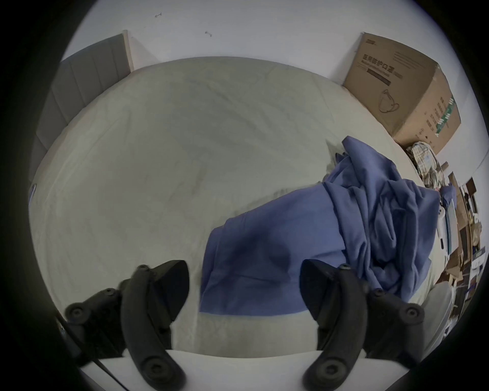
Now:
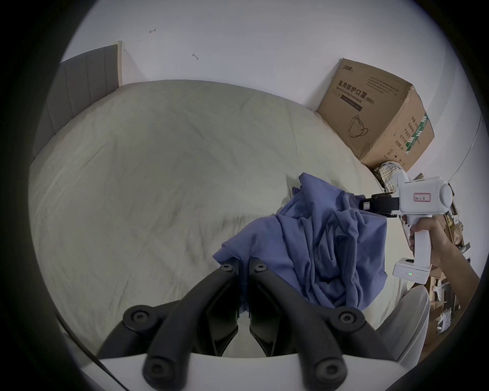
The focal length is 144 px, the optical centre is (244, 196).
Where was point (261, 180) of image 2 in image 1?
[301, 143]
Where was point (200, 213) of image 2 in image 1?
[232, 177]
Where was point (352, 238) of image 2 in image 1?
[412, 213]
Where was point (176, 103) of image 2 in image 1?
[194, 75]
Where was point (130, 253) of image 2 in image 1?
[142, 231]
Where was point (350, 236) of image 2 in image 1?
[409, 211]
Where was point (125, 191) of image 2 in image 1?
[139, 159]
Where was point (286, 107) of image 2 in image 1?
[312, 78]
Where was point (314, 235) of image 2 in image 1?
[369, 208]
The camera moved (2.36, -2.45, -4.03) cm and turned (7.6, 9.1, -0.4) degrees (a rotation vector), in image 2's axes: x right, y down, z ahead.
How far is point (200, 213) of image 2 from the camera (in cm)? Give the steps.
In image 1: (232, 177)
Lens distortion: small
With the camera's turn undone = (232, 177) rotated by (-7.6, -9.1, 0.4) degrees = (209, 196)
Shift in y = 196 - 213 = -17 px
Pixels from centre = 196 - 196 = 0 px
Depth = (focal length × move down - pixels from centre × move ahead) / shift = (144 × (-2.45) - 0 × (-4.03)) / (-17) = (-352.8 - 0) / (-17) = -352.8 / (-17) = 20.8 cm
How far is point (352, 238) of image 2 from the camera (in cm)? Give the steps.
In image 1: (412, 213)
Lens distortion: too large to triangulate
Depth by eye ≈ 14.0 cm
